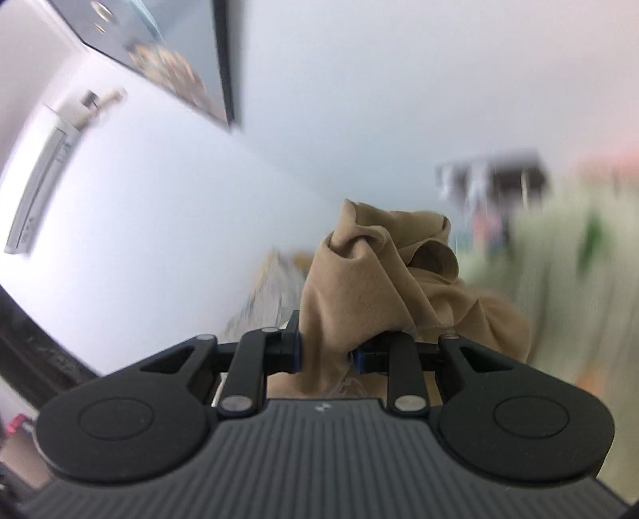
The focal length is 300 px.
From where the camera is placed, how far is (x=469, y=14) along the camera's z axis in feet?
0.681

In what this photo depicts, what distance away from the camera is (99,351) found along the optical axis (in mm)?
1267

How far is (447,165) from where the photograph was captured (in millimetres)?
538

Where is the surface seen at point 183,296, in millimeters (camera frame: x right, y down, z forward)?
(-717, 250, 1366)

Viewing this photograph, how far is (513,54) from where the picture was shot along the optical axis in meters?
0.219

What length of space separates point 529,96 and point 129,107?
5.523 feet

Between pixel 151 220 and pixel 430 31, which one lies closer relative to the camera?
pixel 430 31

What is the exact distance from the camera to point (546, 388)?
0.050m

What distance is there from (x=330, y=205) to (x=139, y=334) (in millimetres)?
1238

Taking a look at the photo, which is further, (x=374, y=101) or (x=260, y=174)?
(x=260, y=174)

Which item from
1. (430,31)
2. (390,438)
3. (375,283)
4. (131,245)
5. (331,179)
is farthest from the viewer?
(131,245)

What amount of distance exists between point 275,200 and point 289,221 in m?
0.124

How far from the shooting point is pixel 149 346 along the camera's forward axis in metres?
1.344

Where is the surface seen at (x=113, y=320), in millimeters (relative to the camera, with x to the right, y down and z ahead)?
(-1151, 397, 1281)

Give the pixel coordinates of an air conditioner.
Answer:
(42,180)

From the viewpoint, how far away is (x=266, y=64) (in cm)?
53.4

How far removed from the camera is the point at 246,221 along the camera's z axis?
4.621 feet

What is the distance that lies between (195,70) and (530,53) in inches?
31.25
